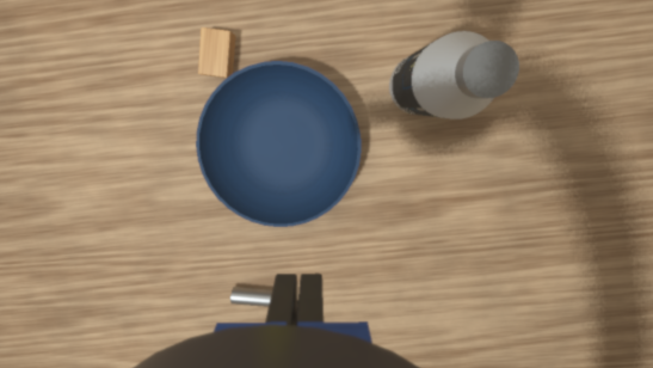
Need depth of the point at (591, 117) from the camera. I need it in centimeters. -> 36.7 cm
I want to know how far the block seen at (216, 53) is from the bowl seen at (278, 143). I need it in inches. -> 3.9 in
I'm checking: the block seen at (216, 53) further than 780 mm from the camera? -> No
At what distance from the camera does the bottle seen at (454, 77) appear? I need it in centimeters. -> 22.3 cm
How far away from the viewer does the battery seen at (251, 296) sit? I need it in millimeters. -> 386 mm
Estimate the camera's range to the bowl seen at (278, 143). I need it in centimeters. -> 36.5 cm
